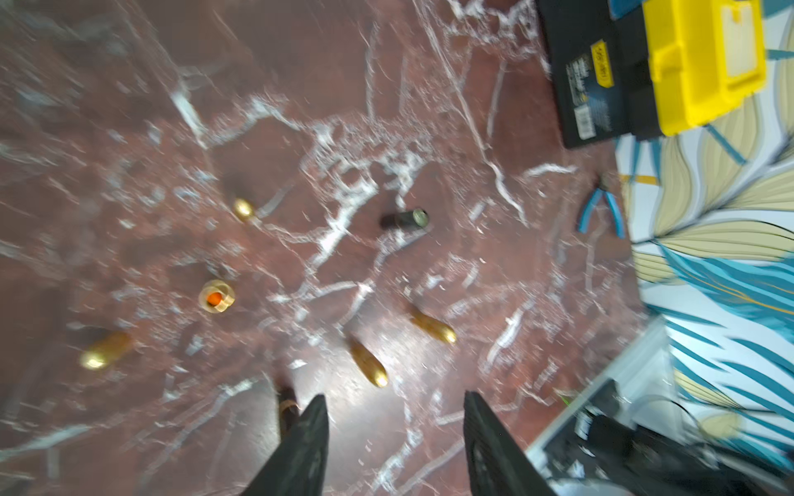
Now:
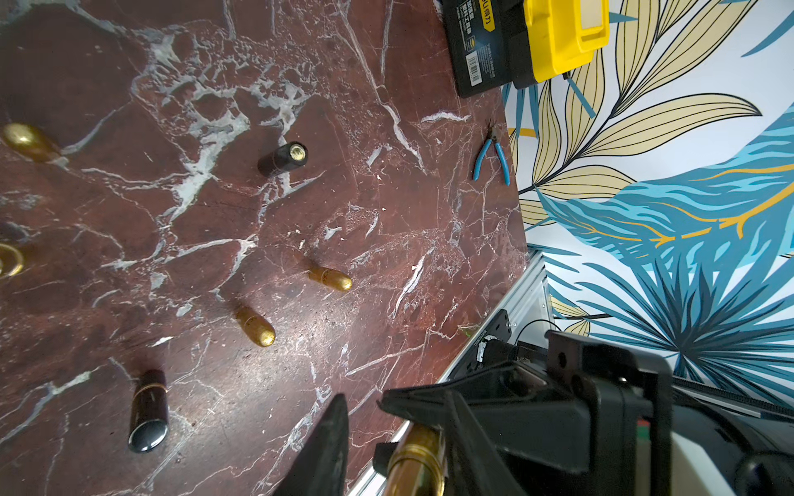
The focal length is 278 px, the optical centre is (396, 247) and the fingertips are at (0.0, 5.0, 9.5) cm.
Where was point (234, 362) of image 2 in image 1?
[346, 392]
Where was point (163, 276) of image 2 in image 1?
[305, 311]
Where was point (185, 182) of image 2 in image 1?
[328, 236]
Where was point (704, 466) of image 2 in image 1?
out of view
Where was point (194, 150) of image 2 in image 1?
[336, 211]
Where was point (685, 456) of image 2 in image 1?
out of view
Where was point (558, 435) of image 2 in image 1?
out of view
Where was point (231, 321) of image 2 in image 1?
[348, 355]
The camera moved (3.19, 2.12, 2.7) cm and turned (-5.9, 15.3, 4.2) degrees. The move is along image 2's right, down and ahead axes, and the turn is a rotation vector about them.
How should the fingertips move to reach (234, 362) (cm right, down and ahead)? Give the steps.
Match in image 1: (346, 392)
Lens distortion: small
Without the rotation = (346, 392) rotated by (5.9, -15.3, -4.2) degrees = (279, 373)
Disparity in x = 279 - 234 = 45 px
Pixels from centre = 279 - 396 = -117 px
Depth = (focal length * move right - pixels from centre * move ahead) / disparity = (278 * 3.19 - (-117) * 2.7) / 45 = (886.82 - (-315.9)) / 45 = 1202.72 / 45 = 26.7 cm
Right of the camera: about -15.5 cm
Down from the camera: about 10.4 cm
Offset = (right, down, depth) - fingertips = (-15.5, 10.4, 26.7) - (0.0, 5.0, 9.5) = (-15.5, 5.4, 17.2) cm
Would the fingertips close on that exact spot? no
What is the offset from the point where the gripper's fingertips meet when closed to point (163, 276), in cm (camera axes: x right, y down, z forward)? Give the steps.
Match in image 1: (305, 311)
Lens distortion: small
Without the rotation = (305, 311) rotated by (5.9, -15.3, -4.2) degrees = (220, 298)
Disparity in x = 220 - 163 = 57 px
Pixels from centre = 220 - 396 = -176 px
Depth = (focal length * move right - pixels from centre * move ahead) / disparity = (278 * 3.19 - (-176) * 2.7) / 57 = (886.82 - (-475.2)) / 57 = 1362.02 / 57 = 23.9 cm
Right of the camera = (x - centre x) * depth / focal length = (163 - 396) * 23.9 / 278 = -20.0 cm
Down from the camera = (y - centre y) * depth / focal length = (276 - 247) * 23.9 / 278 = 2.5 cm
Offset = (right, down, depth) - fingertips = (-20.0, 2.5, 23.9) - (0.0, 5.0, 9.5) = (-20.0, -2.5, 14.4) cm
Would the fingertips close on that exact spot? no
